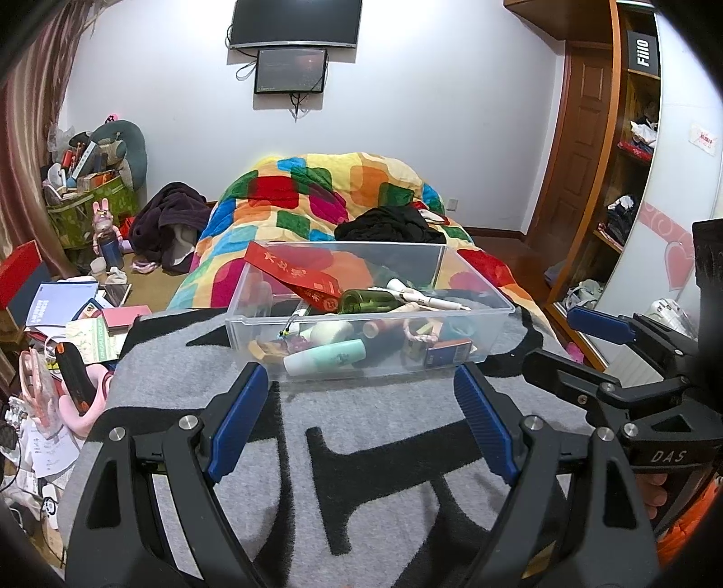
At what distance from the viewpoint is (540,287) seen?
1.63 meters

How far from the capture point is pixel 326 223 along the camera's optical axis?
820 mm

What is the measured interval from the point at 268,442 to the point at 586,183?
2355 millimetres

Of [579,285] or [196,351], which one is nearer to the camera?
[196,351]

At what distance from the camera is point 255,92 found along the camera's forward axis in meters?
1.19

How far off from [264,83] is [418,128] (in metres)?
1.02

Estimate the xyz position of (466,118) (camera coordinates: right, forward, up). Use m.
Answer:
(0.736, 1.590, 1.228)

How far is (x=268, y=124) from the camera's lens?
137.2 cm

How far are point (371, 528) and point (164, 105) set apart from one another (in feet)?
6.52

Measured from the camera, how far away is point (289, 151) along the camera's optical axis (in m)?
1.52

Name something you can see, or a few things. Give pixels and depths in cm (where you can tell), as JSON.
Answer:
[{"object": "white wall", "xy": [429, 135], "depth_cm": 164.4}, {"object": "wardrobe", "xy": [628, 149]}]

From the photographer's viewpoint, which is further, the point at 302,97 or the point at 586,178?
the point at 586,178

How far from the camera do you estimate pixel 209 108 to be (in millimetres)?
1195

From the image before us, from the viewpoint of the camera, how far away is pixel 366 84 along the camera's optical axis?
134.8cm

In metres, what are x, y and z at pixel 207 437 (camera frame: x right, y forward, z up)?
(-0.045, 0.064, -0.042)

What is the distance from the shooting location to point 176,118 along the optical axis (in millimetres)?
1151

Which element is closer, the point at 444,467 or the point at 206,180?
the point at 444,467

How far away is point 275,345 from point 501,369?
0.767ft
